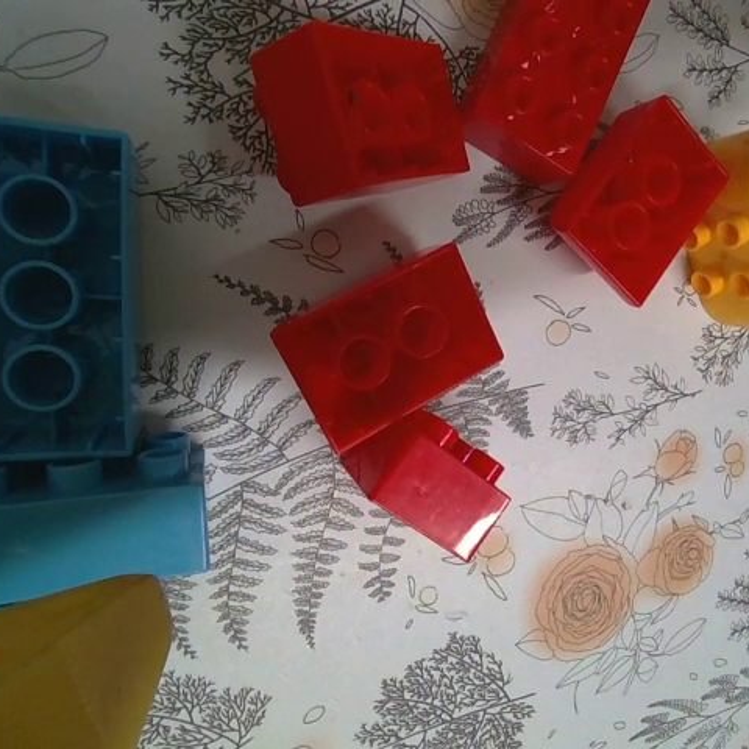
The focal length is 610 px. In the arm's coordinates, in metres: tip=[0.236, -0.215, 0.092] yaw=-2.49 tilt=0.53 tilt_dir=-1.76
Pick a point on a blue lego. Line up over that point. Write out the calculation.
Blue lego: at (41, 191)
Going straight down, the gripper lands at: (383, 508)
Error right in the picture ≈ -0.063 m
Error up in the picture ≈ 0.068 m
Picture right, in the arm's axes = (cos(yaw), sin(yaw)) = (cos(-2.49), sin(-2.49)) = (-0.795, -0.606)
Picture up, in the arm's axes = (-sin(yaw), cos(yaw)) = (0.606, -0.795)
Move = error right · picture right + error up · picture up = -0.063 · (-0.795, -0.606) + 0.068 · (0.606, -0.795) = (0.091, -0.016) m
Goal = tip + move = (0.236, -0.215) + (0.091, -0.016) = (0.327, -0.231) m
Distance to move = √(0.091² + (-0.016)²) = 0.092 m
Lined up before moving (within 0.02 m)? 0.092 ≥ 0.02, so no
